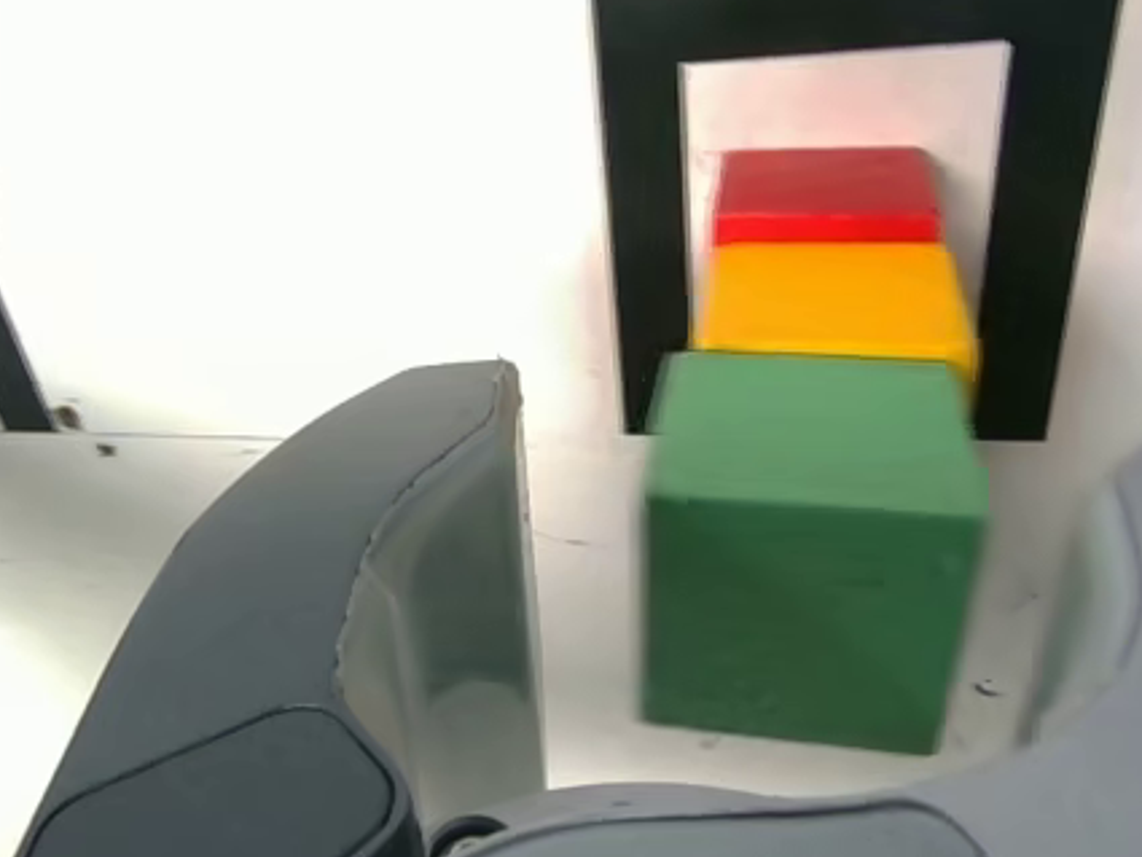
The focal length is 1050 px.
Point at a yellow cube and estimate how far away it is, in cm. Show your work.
Pixel: (799, 299)
Edge pixels: (709, 278), (969, 319)
Size in the image = sqrt((969 - 709)^2 + (319 - 278)^2) = 263 px
True size ≈ 4.0 cm
Depth = focal length * true size / size in the image = 1050 * 4.0 / 263 = 16.0 cm
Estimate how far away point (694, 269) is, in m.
0.236
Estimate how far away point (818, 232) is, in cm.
18.3
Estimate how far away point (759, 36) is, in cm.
20.6
